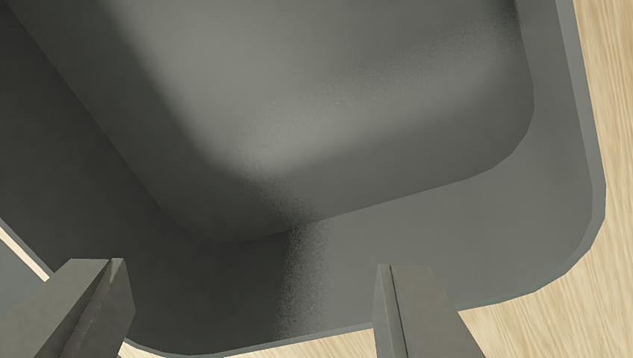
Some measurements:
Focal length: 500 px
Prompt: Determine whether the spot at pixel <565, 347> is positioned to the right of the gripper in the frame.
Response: yes

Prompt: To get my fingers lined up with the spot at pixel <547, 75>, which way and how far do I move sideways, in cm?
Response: right 9.0 cm

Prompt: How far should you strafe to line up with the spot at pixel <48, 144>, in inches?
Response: left 4.1 in

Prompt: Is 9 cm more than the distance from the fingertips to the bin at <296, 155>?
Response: no

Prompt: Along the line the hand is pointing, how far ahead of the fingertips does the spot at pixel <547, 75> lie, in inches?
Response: 3.6 in

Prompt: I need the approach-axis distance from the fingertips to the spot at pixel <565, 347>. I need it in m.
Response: 0.141 m

